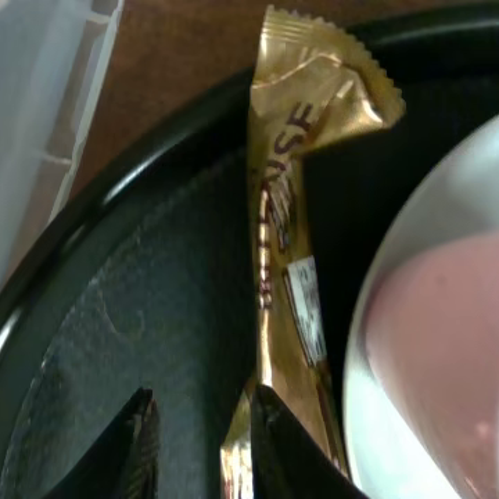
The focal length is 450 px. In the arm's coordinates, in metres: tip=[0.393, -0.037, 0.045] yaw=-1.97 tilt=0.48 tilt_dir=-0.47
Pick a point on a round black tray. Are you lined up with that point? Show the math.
Round black tray: pixel (119, 316)
Spot straight below the gripper: (201, 358)
Offset right in the image ~ -0.026 m
Offset up in the image ~ 0.014 m
Image right, in the arm's axes = (cos(yaw), sin(yaw)) = (cos(-1.97), sin(-1.97)) = (-0.389, -0.921)
Image up, in the arm's axes = (-sin(yaw), cos(yaw)) = (0.921, -0.389)
Move = offset right * image right + offset up * image up = -0.026 * (-0.389, -0.921) + 0.014 * (0.921, -0.389) = (0.023, 0.018) m
Goal = tip + move = (0.393, -0.037) + (0.023, 0.018) = (0.416, -0.019) m
Length of the move = sqrt(0.023**2 + 0.018**2) = 0.029 m
Lined up (within 0.02 m)? 0.029 >= 0.02, so no
